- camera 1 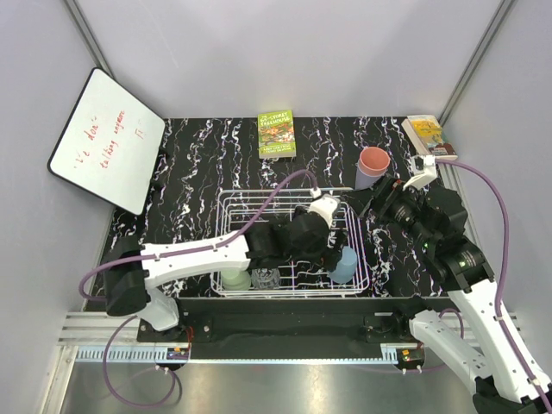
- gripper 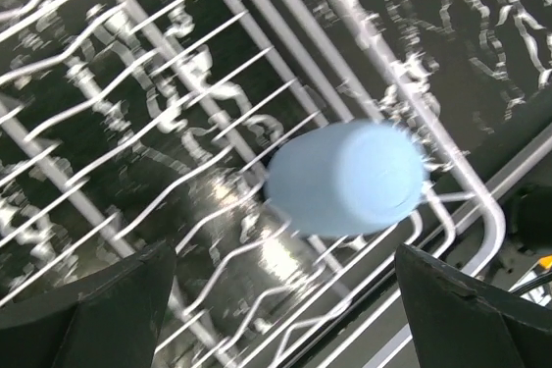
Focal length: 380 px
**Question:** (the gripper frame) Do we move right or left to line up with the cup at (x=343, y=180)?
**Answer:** right

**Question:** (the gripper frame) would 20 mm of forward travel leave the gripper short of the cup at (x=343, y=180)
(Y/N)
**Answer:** Y

